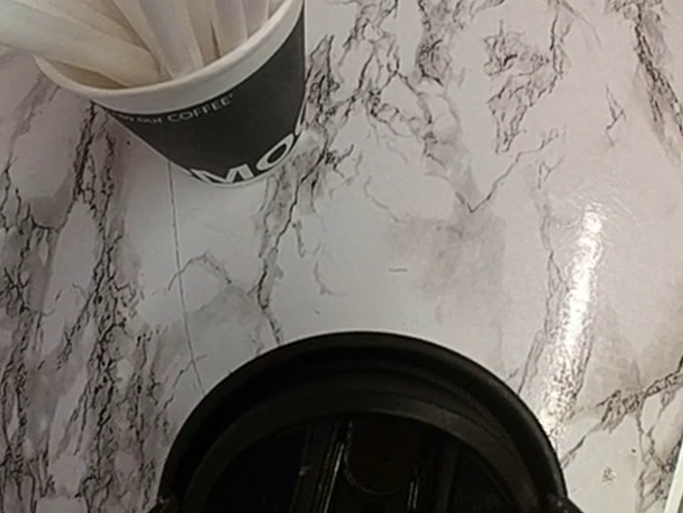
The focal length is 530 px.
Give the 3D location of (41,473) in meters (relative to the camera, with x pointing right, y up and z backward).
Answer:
(-0.141, -0.101, -0.207)

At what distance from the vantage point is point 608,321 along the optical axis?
0.211 m

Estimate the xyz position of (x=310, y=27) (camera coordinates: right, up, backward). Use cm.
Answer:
(-1.6, 11.5, -24.9)

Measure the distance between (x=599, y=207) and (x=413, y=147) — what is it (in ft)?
0.297

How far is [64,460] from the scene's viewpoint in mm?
208

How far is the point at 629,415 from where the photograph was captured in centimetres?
20.2

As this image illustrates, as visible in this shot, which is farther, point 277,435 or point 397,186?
point 397,186

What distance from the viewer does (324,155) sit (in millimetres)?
233

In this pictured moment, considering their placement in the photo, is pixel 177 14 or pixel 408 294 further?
pixel 408 294

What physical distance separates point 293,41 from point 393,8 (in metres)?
0.126

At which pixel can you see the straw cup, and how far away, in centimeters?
(199,91), 13.2 centimeters

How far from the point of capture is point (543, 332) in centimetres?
21.2

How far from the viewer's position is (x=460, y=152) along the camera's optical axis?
23.1 cm

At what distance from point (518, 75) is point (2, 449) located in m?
0.312

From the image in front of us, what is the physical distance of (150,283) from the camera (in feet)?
0.733

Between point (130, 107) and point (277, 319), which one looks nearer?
point (130, 107)

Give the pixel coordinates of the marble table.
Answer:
(504, 185)

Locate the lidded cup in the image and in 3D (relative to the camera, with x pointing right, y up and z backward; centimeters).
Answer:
[355, 505], at (0.3, -4.9, -9.6)

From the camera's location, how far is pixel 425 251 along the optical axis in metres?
0.222
